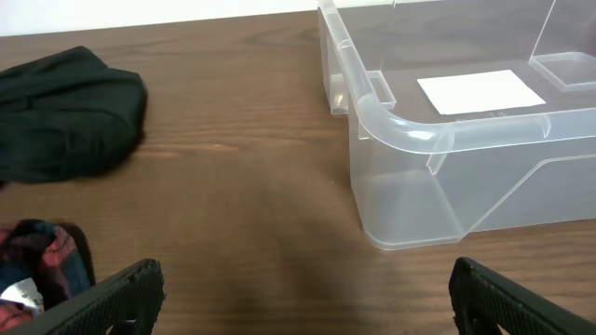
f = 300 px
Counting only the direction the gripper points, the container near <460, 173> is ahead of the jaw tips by 7.8 centimetres.
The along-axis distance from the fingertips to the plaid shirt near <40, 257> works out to 10.2 centimetres.
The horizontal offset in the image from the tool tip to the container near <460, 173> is 8.9 centimetres to the right.
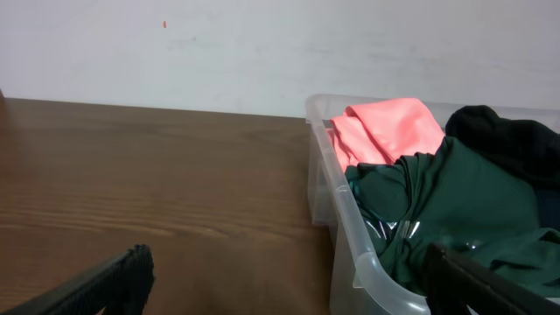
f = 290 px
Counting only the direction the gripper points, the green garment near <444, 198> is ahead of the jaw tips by 10.0 centimetres.
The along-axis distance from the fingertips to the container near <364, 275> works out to 3.2 centimetres.
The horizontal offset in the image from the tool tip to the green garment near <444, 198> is 11.7 centimetres to the right.
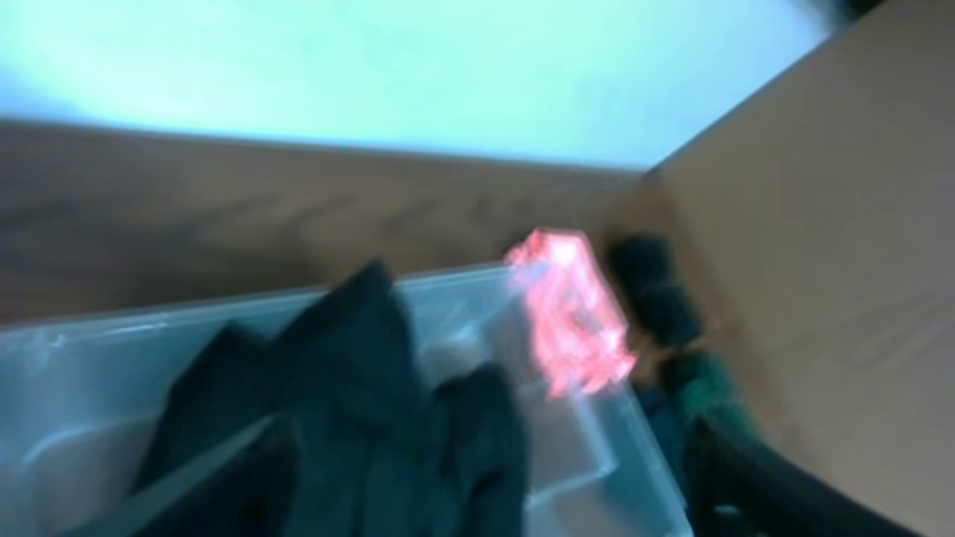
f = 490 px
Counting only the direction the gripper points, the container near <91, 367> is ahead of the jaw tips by 12.9 centimetres.
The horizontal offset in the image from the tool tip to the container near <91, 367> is 20.2 centimetres to the left.
